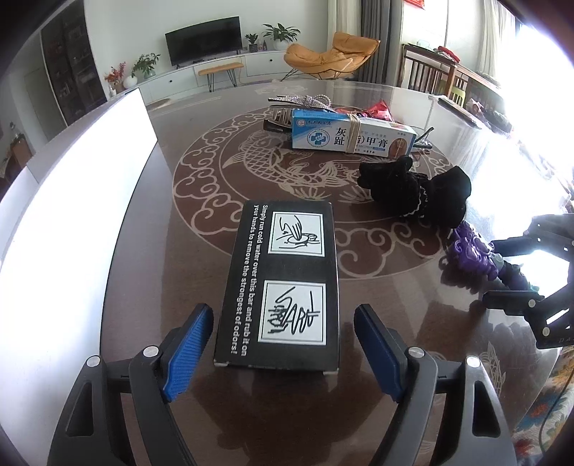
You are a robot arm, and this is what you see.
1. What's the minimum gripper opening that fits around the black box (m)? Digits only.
0.06
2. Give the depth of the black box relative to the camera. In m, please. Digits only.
0.11
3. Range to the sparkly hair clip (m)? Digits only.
0.21
